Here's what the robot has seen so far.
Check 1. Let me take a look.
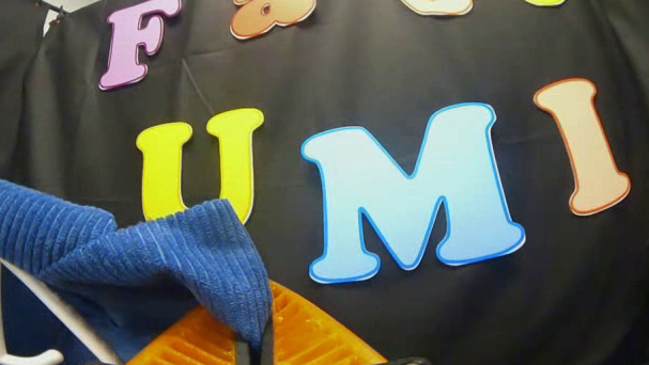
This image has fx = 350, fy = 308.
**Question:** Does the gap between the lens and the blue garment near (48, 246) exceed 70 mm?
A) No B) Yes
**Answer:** B

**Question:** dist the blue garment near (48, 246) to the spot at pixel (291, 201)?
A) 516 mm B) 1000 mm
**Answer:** A

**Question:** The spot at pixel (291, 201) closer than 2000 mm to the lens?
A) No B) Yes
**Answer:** B

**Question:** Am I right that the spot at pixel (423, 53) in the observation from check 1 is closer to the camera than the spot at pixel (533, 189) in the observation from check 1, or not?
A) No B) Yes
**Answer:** A

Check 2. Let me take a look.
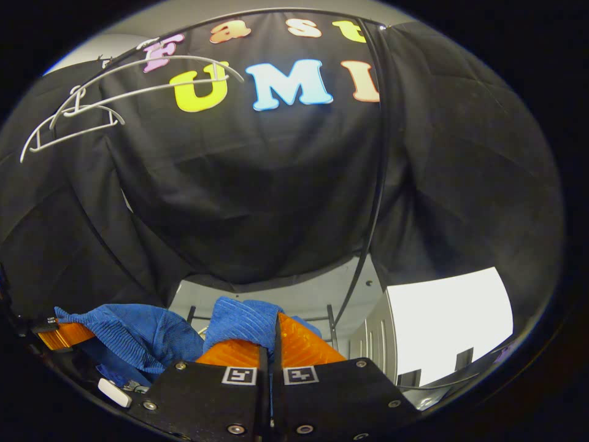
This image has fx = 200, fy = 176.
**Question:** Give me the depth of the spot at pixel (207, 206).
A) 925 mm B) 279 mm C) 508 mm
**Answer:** A

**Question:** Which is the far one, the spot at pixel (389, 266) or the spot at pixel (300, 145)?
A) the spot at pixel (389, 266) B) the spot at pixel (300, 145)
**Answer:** A

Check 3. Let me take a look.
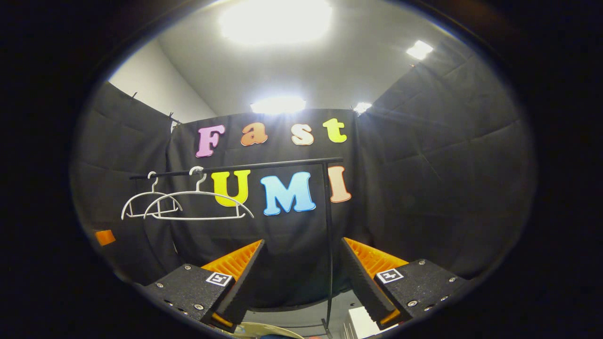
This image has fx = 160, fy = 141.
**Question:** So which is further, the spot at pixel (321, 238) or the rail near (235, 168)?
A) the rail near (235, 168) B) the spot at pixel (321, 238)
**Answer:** B

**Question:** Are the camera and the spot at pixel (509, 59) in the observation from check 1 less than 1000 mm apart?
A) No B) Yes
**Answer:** B

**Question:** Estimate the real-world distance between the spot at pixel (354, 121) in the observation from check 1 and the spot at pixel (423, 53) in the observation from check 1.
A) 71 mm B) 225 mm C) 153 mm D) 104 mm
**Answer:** B

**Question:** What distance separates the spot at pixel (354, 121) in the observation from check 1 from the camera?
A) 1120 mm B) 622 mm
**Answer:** B

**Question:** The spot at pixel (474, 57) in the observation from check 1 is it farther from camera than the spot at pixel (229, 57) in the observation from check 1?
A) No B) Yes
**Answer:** A

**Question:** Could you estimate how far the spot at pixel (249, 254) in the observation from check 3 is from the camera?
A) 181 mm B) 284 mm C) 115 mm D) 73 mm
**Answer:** C

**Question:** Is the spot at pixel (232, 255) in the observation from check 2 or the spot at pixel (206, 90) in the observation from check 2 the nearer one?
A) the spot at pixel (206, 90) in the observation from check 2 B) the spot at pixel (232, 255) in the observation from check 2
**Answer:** A

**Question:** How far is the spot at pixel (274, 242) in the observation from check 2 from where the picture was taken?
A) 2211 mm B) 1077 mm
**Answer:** B

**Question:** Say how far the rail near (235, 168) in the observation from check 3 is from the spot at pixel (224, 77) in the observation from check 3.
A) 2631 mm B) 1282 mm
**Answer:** A

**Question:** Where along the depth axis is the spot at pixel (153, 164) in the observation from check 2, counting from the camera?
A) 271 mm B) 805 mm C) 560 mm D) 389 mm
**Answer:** B

